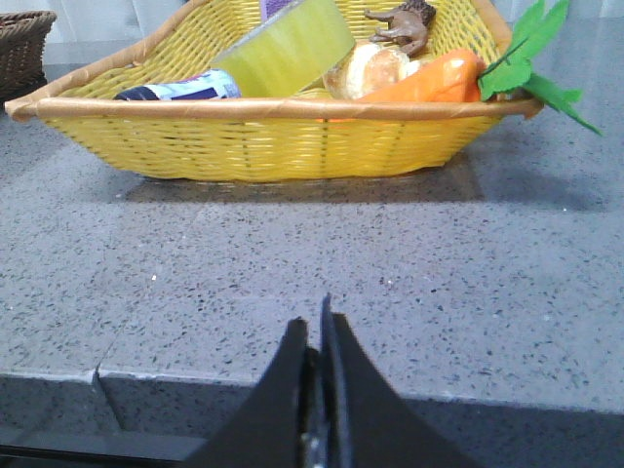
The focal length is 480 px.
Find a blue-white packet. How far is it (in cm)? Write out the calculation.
Pixel: (179, 91)
Opposite edges: (130, 88), (235, 82)
Size in the image = sqrt((235 - 130)**2 + (88 - 82)**2) = 105 px
True size ~ 7.1 cm
Distance = focal length * true size / size in the image = 480 * 7.1 / 105 = 32.5 cm
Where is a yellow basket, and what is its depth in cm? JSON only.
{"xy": [292, 145], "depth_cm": 27.5}
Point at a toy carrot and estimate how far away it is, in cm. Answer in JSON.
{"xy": [430, 83], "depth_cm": 26.3}
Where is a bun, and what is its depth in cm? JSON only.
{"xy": [375, 67], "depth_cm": 37.0}
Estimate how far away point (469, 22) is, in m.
0.403
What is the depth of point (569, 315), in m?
0.200
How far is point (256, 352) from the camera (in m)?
0.195
